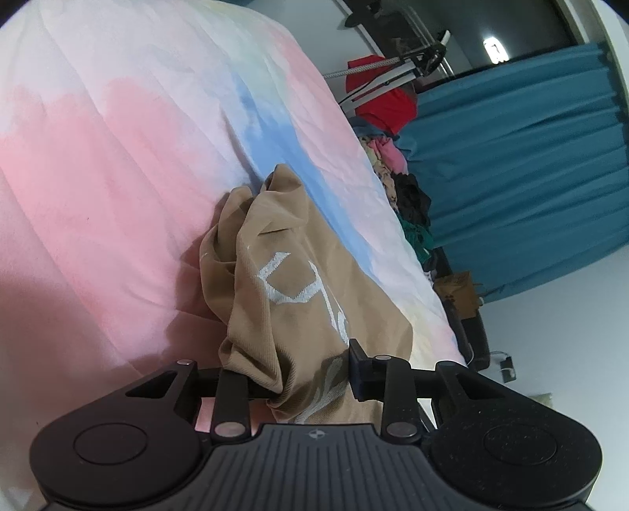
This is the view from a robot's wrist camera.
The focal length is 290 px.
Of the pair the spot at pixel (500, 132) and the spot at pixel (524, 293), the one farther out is the spot at pixel (524, 293).
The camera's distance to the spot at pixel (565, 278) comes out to 1.64 meters.
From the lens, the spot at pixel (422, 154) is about 1.53 meters away.
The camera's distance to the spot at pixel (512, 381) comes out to 1.42 meters.
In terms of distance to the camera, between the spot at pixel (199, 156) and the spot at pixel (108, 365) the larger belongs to the spot at pixel (199, 156).
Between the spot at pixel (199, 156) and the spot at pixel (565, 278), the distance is 2.47 meters.
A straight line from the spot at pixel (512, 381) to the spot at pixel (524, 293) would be 0.77 meters long.
